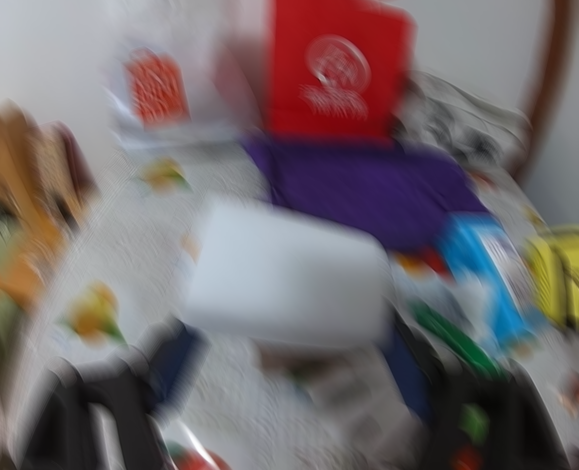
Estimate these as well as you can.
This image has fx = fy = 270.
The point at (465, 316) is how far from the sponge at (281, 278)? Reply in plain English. It comes to 9.9 inches.
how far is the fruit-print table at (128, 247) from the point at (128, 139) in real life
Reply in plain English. It's about 9.2 inches.
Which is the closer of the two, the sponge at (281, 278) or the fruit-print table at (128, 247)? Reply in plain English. The nearer one is the sponge.
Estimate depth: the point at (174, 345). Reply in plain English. The camera is 3.2 inches from the point at (174, 345).
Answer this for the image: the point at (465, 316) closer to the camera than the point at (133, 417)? no
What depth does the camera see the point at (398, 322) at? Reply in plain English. Approximately 3.8 inches.
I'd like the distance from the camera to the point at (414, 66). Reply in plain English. Around 18.0 inches.
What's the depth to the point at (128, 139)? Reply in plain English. About 15.4 inches from the camera.
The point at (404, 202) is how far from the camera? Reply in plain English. 14.4 inches from the camera.
